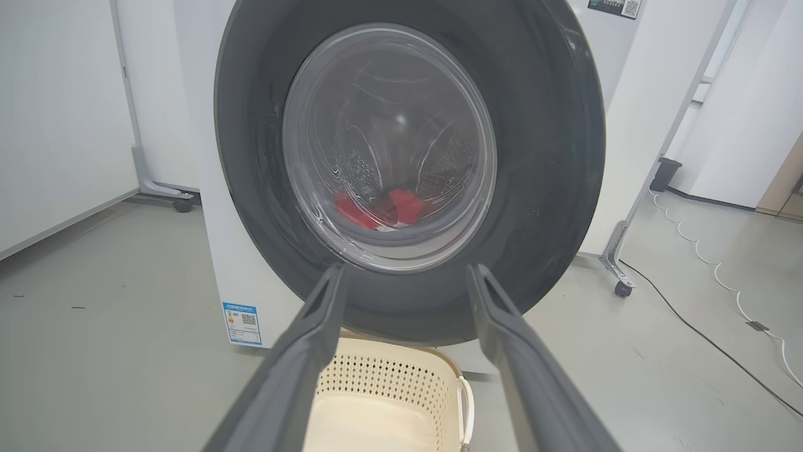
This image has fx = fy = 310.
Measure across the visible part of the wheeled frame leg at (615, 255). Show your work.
Real span ≈ 23.7 cm
Edges: (613, 232), (620, 296)
Apparent span = √((620 - 613)² + (296 - 232)²) = 64 px
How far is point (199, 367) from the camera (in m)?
0.538
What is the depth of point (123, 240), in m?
0.754
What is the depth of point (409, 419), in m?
0.532
